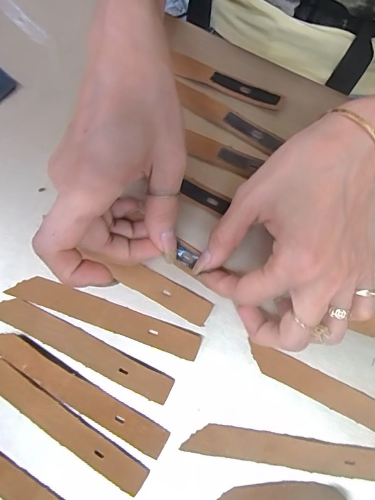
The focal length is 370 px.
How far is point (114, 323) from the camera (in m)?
0.233
